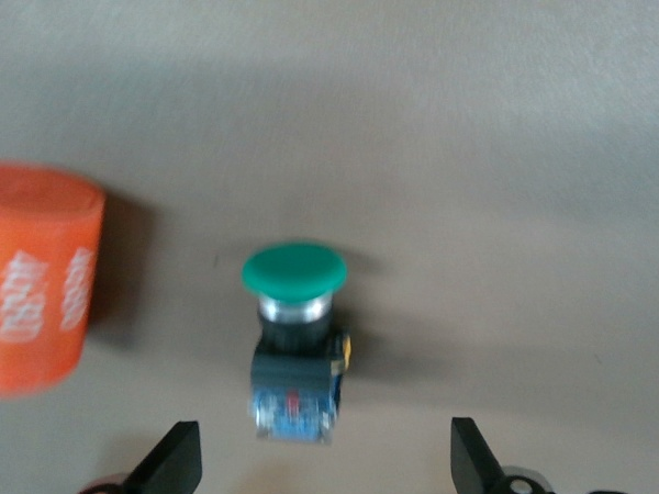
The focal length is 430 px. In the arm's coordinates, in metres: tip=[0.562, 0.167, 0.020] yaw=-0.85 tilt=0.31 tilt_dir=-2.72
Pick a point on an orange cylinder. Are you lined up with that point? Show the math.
Orange cylinder: pixel (52, 208)
Where the gripper would land: (331, 411)
Gap right in the picture ≈ -0.098 m
Gap up in the picture ≈ 0.084 m
Picture right, in the arm's axes = (cos(yaw), sin(yaw)) = (cos(-0.85), sin(-0.85)) = (0.660, -0.751)
Picture up, in the arm's axes = (-sin(yaw), cos(yaw)) = (0.751, 0.660)
Move = gap right × picture right + gap up × picture up = -0.098 × (0.660, -0.751) + 0.084 × (0.751, 0.660) = (-0.002, 0.129) m
Target = tip + move = (0.562, 0.167) + (-0.002, 0.129) = (0.560, 0.296) m
Length of the move = √((-0.002)² + 0.129²) = 0.129 m
Lined up (within 0.02 m)? 0.129 ≥ 0.02, so no
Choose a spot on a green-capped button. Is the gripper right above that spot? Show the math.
Green-capped button: pixel (291, 273)
Where the gripper would land: (331, 411)
Gap right in the picture ≈ -0.013 m
Gap up in the picture ≈ 0.058 m
Picture right, in the arm's axes = (cos(yaw), sin(yaw)) = (cos(-0.85), sin(-0.85)) = (0.660, -0.751)
Picture up, in the arm's axes = (-sin(yaw), cos(yaw)) = (0.751, 0.660)
Move = gap right × picture right + gap up × picture up = -0.013 × (0.660, -0.751) + 0.058 × (0.751, 0.660) = (0.035, 0.048) m
Target = tip + move = (0.562, 0.167) + (0.035, 0.048) = (0.597, 0.215) m
Length of the move = √(0.035² + 0.048²) = 0.059 m
Lined up (within 0.02 m)? 0.059 ≥ 0.02, so no
